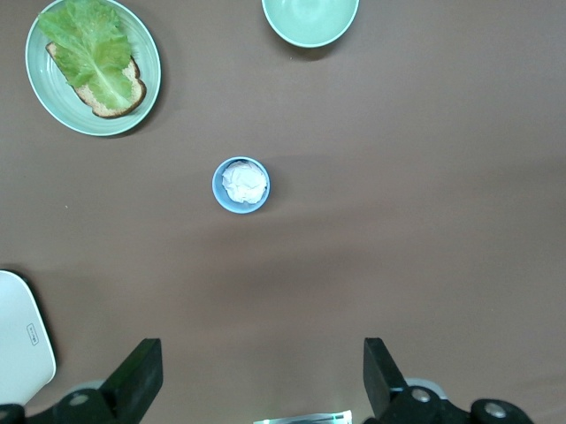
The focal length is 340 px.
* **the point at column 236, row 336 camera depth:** 64 centimetres
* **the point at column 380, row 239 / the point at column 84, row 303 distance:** 54 centimetres
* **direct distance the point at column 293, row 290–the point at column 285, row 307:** 4 centimetres
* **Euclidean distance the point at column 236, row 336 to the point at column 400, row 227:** 36 centimetres
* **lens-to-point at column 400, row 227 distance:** 59 centimetres
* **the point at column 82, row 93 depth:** 52 centimetres
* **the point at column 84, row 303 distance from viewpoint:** 62 centimetres
